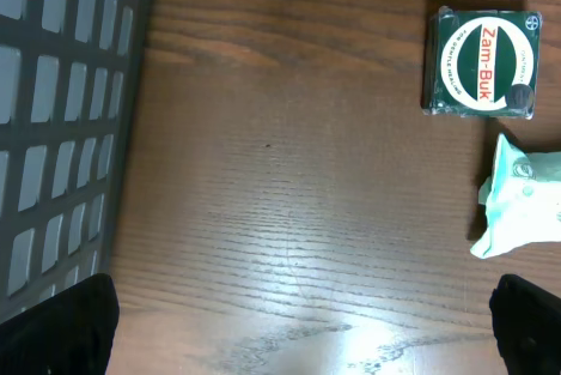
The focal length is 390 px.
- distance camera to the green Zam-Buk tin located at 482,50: 23 cm.
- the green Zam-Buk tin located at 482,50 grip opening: 6 cm.
